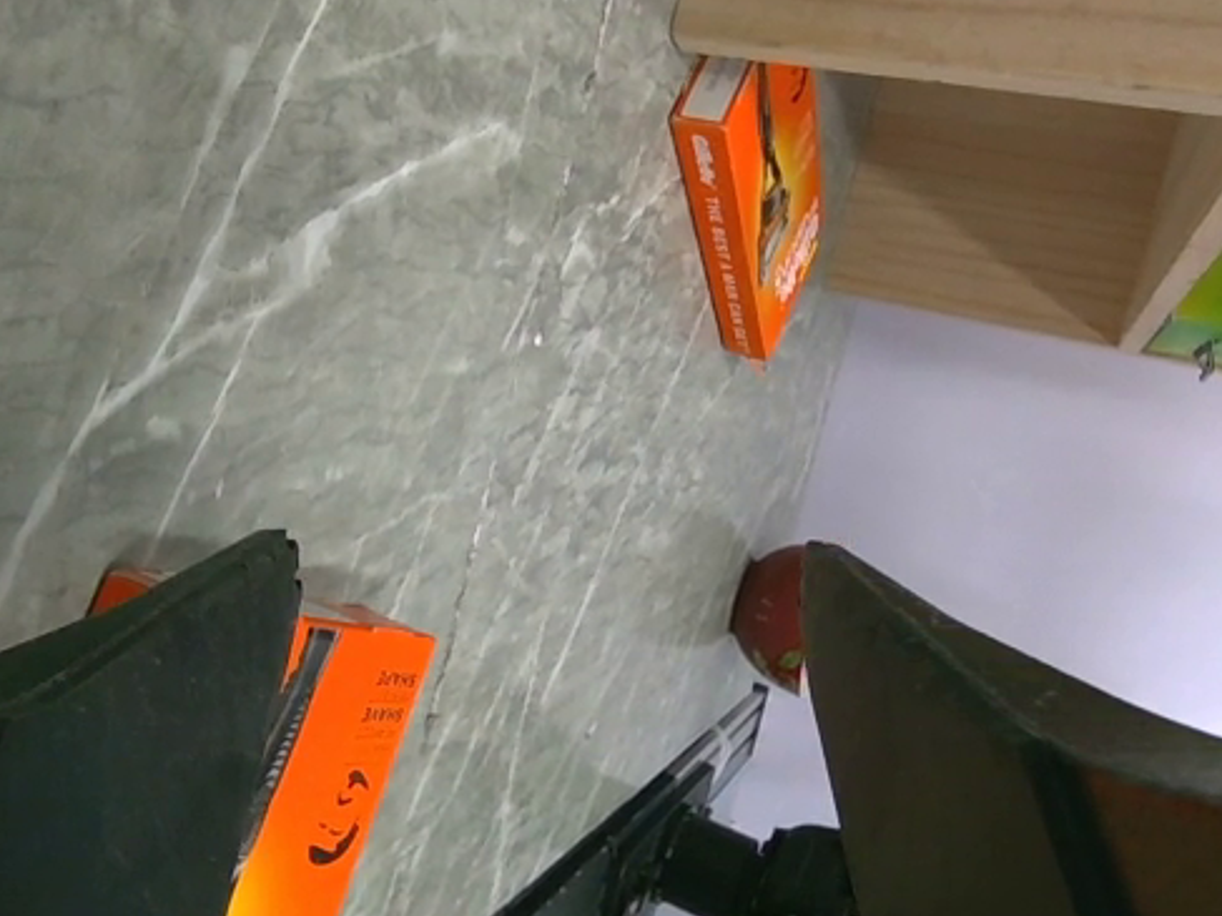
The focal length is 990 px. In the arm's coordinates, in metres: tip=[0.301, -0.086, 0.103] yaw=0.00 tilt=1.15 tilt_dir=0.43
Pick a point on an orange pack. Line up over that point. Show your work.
Orange pack: at (743, 121)
Going straight down, the gripper lands at: (110, 427)
Gap right in the image ≈ 0.291 m
Gap up in the image ≈ 0.015 m
Image right, in the arm's axes = (cos(yaw), sin(yaw)) = (cos(0.00), sin(0.00)) = (1.000, 0.000)
Image up, in the arm's axes = (-sin(yaw), cos(yaw)) = (0.000, 1.000)
Move = gap right · image right + gap up · image up = 0.291 · (1.000, 0.000) + 0.015 · (0.000, 1.000) = (0.291, 0.015) m
New position = tip + move = (0.301, -0.086) + (0.291, 0.015) = (0.592, -0.071) m
Distance to move = √(0.291² + 0.015²) = 0.291 m
Lined up before the move (within 0.02 m)? 0.291 ≥ 0.02, so no
